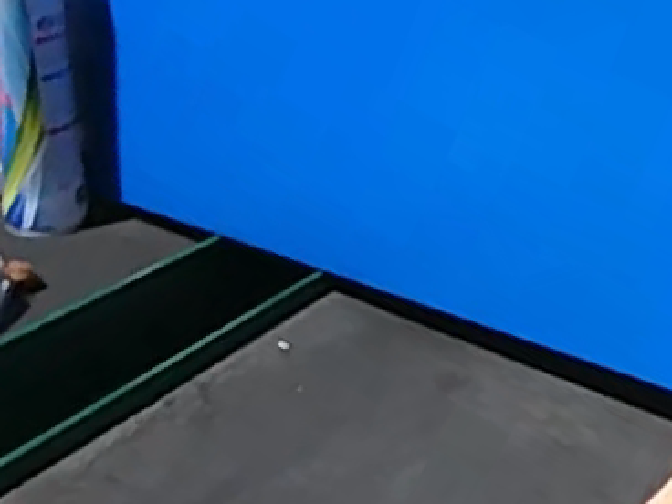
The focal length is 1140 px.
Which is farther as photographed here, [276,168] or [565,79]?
[565,79]

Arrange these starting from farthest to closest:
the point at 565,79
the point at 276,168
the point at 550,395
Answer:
the point at 565,79, the point at 276,168, the point at 550,395

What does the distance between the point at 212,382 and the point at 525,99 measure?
520 mm

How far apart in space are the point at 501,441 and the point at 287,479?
98 mm

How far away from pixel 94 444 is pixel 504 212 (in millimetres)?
573

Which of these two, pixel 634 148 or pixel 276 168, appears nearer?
pixel 276 168

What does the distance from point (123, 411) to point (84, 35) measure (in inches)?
9.64

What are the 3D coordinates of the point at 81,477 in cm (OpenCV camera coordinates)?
(-10.6, 9.4, 46.6)

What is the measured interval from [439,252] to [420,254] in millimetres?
16

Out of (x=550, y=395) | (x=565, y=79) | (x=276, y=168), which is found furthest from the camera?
(x=565, y=79)

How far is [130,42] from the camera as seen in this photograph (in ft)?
2.174

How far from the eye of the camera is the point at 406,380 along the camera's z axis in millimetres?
527

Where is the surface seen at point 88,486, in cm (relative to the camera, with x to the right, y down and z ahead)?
(-10.2, 9.7, 46.0)

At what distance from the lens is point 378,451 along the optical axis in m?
0.475

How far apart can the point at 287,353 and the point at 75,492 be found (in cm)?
13.9

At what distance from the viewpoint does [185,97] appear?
0.735 metres

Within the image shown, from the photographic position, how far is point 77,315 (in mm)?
582

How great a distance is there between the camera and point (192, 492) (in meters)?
0.450

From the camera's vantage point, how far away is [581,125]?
99.4 centimetres

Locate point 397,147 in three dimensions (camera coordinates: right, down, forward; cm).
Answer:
(4.9, -8.6, 93.8)

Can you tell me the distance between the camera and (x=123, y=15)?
0.656 meters

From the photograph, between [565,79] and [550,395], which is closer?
[550,395]

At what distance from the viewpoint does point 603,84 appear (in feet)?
3.339
